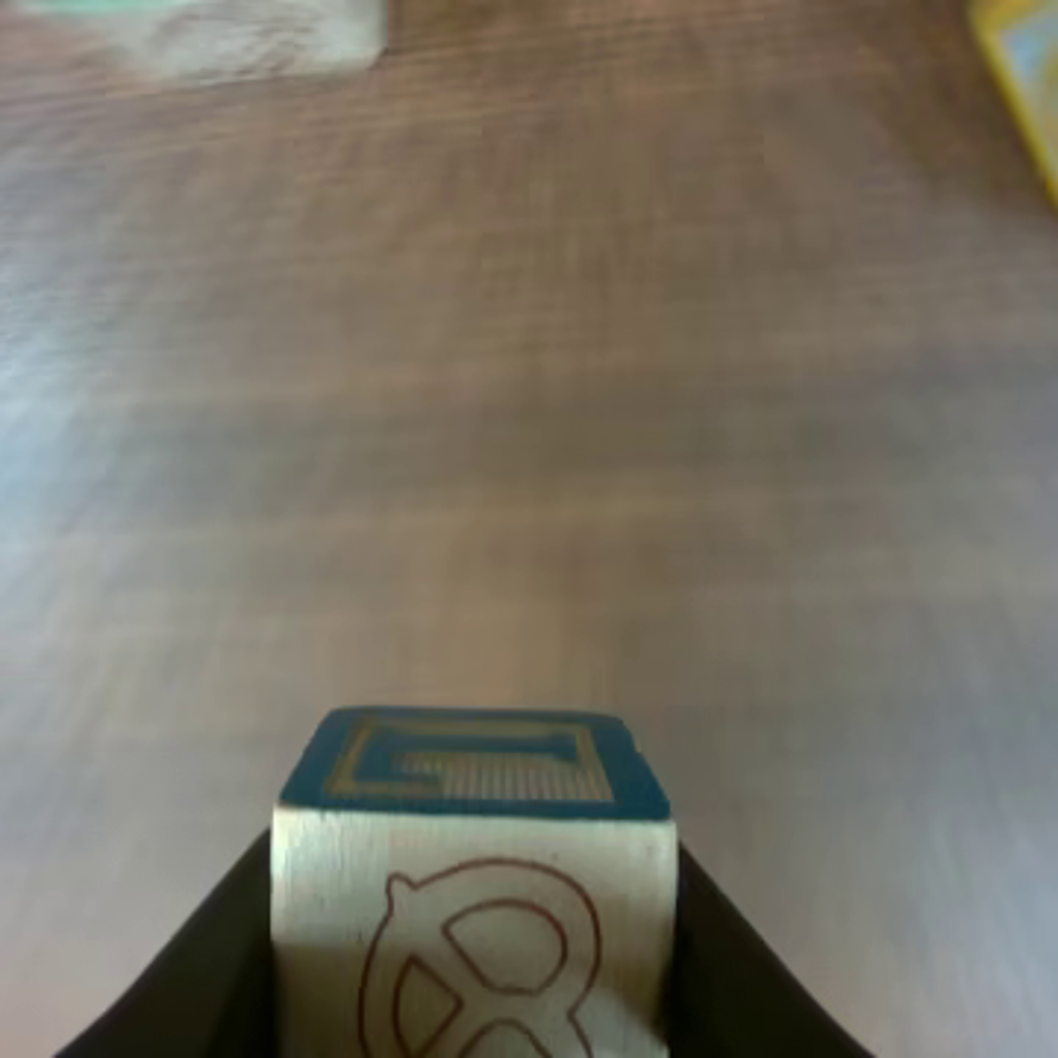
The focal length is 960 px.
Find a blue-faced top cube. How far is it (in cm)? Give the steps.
Pixel: (433, 762)
Edge pixels: (305, 758), (648, 767)
Size in pixels = √((648 − 305)² + (767 − 758)²) = 343 px
True size ≈ 2.9 cm
Distance from the camera = focal length × true size ÷ size in pixels = 960 × 2.9 ÷ 343 = 8.1 cm
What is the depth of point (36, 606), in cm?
14.1
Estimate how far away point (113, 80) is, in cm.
12.5
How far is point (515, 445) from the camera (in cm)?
13.3
